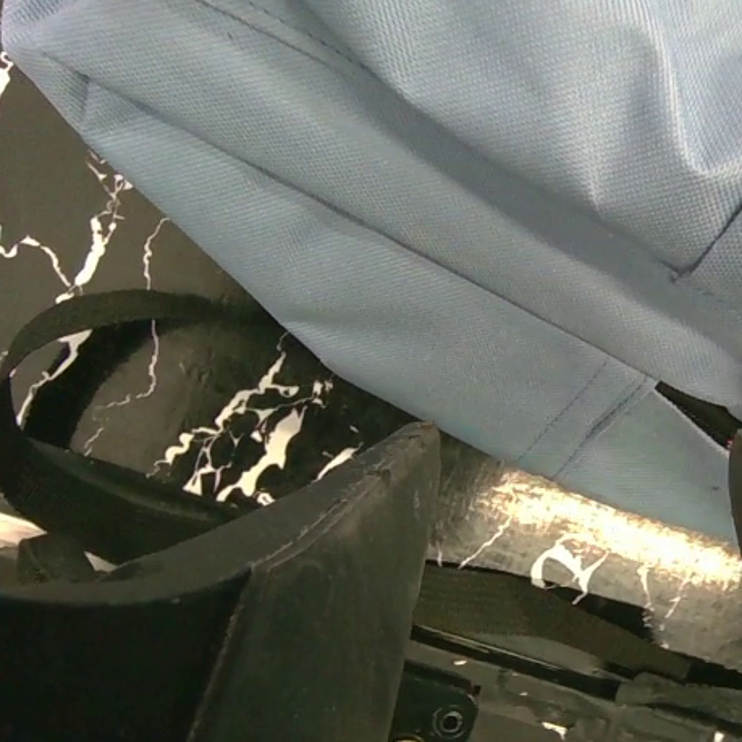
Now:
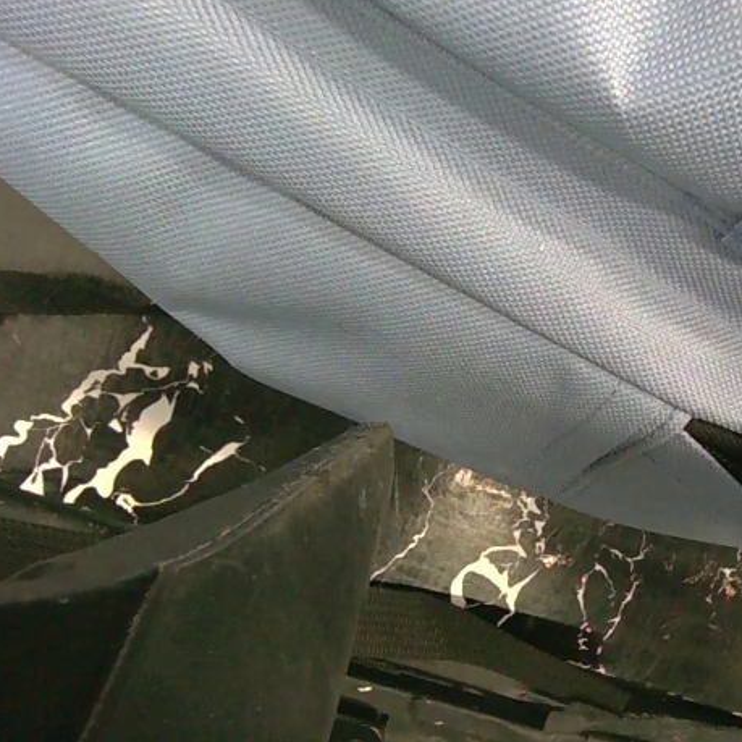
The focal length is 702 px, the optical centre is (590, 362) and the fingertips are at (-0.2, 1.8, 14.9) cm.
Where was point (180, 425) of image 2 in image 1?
[307, 435]
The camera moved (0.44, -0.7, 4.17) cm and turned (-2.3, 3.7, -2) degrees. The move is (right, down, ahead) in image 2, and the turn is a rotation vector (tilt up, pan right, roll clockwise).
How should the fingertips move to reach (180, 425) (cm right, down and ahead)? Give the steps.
Same point in image 1: (307, 435)
Lens distortion: small
Without the rotation = (307, 435) rotated by (2.3, -3.7, 2) degrees = (252, 397)
Shift in x = 252 - 180 = 72 px
Pixels from centre = 252 - 590 = -338 px
Depth = (focal length * move right - pixels from centre * move ahead) / shift = (702 * 0.44 - (-338) * 4.17) / 72 = (308.88 - (-1409.46)) / 72 = 1718.34 / 72 = 23.9 cm
Right of the camera ~ -14.1 cm
Down from the camera ~ 2.2 cm
From the fingertips = (right, down, depth) - fingertips = (-14.1, 2.2, 23.9) - (-0.2, 1.8, 14.9) = (-13.9, 0.4, 9.0) cm
Between the fingers? no
